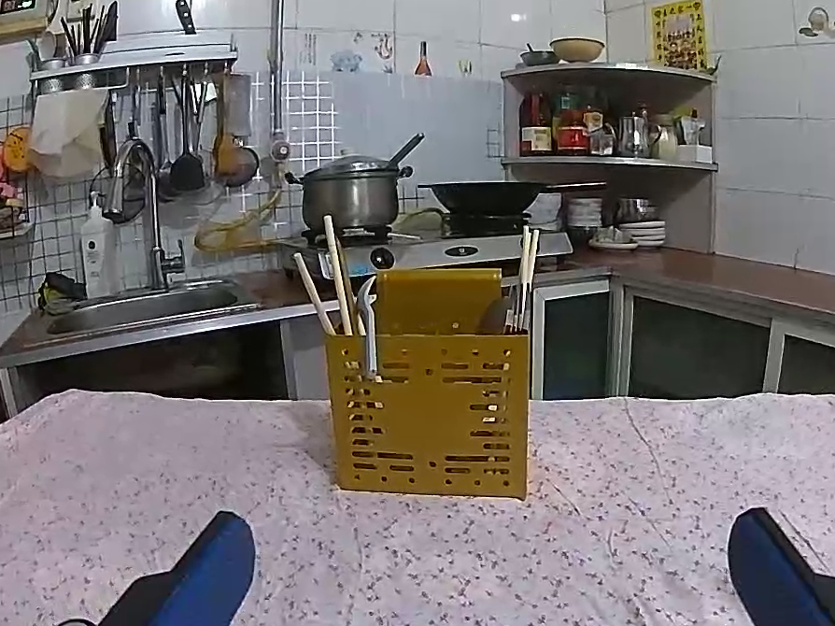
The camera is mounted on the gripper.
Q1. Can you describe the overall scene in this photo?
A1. This is a kitchen with a table in front, covered by a floral cloth with a perforated utensil holder standing on it. Behind it are a sink, a gas stove with cookware, and corner shelves holding jars and bowls. Two gripper fingers show at the bottom corners.

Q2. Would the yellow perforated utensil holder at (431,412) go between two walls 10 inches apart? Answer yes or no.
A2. yes

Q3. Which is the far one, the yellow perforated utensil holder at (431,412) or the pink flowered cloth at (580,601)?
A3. the yellow perforated utensil holder

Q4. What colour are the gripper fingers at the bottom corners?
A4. Dark blue and black

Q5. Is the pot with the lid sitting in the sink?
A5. No, the lidded pot is on the stove.

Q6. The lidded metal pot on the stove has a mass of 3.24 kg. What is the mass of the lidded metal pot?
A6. The lidded metal pot has a mass of 3.24 kg.

